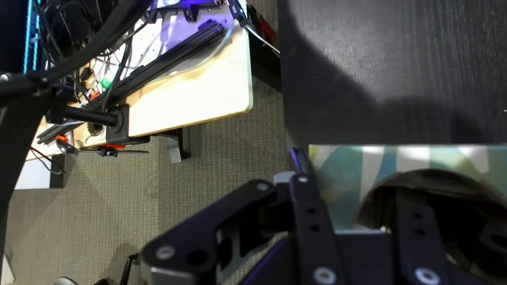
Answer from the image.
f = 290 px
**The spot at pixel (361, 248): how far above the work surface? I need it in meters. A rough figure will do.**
approximately 0.38 m

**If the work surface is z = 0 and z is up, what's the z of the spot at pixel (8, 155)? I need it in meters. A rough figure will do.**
approximately 0.38 m

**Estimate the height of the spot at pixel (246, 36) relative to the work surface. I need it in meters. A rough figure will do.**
approximately 0.02 m

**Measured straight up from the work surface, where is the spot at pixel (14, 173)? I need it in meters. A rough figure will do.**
approximately 0.37 m

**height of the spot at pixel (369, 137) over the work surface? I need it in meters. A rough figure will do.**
approximately 0.00 m

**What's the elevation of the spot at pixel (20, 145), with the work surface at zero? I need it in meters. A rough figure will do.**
approximately 0.37 m

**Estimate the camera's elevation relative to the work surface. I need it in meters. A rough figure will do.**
approximately 0.48 m

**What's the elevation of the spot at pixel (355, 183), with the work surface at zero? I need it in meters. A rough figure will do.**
approximately 0.34 m

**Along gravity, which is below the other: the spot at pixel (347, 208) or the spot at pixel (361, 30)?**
the spot at pixel (361, 30)

